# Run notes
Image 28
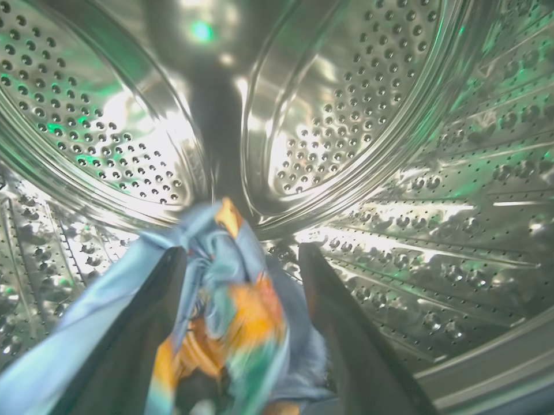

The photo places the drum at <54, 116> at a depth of 0.286m.
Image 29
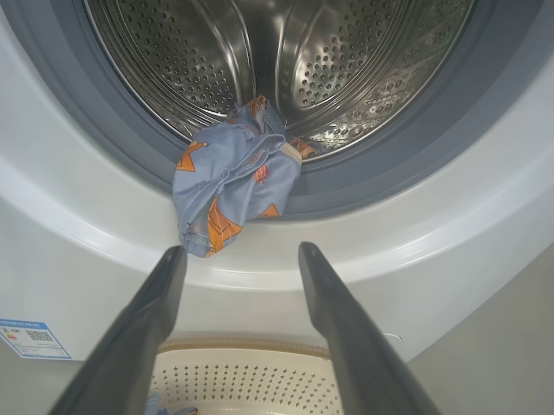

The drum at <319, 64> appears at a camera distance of 0.518m.
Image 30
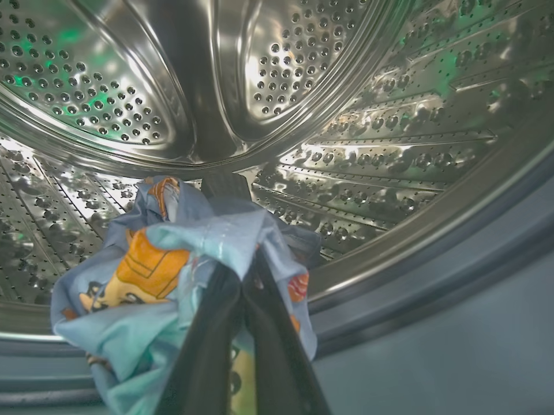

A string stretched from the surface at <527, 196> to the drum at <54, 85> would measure 0.418m.
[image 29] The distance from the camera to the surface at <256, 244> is 0.268m.
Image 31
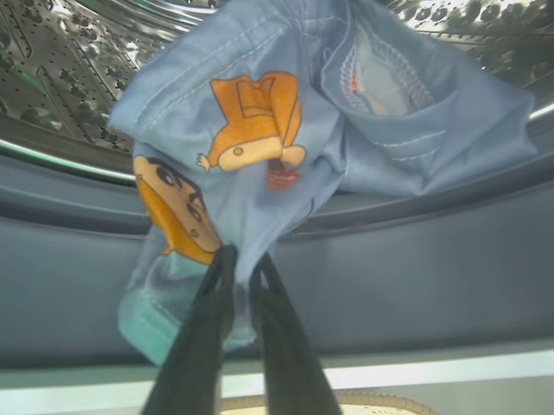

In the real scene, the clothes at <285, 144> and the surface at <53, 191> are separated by 0.099m, point to point.
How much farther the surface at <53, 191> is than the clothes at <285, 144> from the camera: 0.024m.
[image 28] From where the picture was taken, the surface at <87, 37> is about 0.239m away.
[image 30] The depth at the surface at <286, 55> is 0.339m.
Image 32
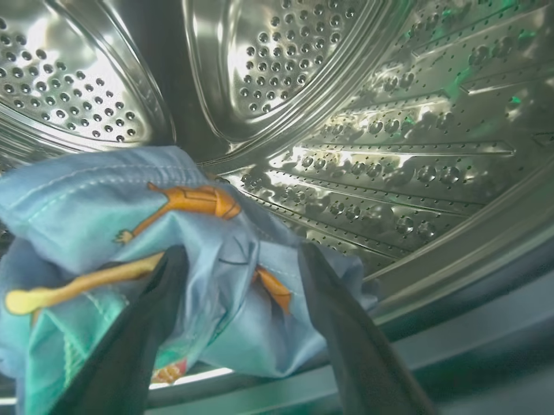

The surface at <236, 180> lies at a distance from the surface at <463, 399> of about 0.286m.
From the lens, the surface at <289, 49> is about 0.304m away.
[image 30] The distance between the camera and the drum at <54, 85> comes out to 0.292m.
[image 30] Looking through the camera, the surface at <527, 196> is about 0.122m away.
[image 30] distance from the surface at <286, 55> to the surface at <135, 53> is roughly 0.172m
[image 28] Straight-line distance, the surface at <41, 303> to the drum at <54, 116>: 0.200m.
